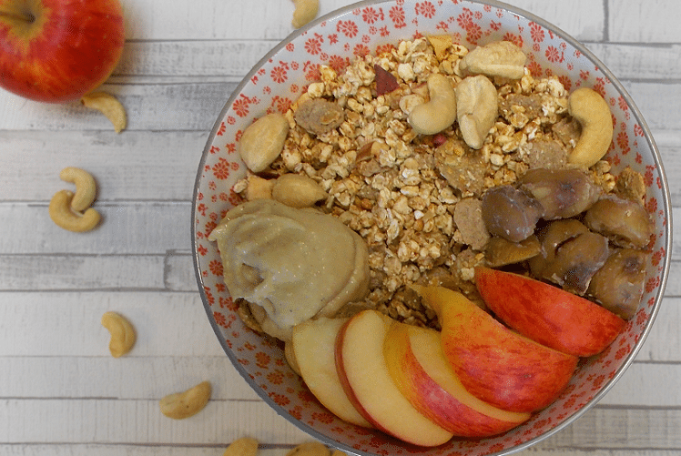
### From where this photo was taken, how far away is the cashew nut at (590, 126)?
approx. 9.7 in

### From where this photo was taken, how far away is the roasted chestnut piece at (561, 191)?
approx. 9.3 in

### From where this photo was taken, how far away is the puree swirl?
approx. 9.5 in

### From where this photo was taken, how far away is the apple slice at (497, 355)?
approx. 8.9 in

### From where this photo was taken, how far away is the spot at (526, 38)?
approx. 9.9 in

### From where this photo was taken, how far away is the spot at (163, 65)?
approx. 12.0 in

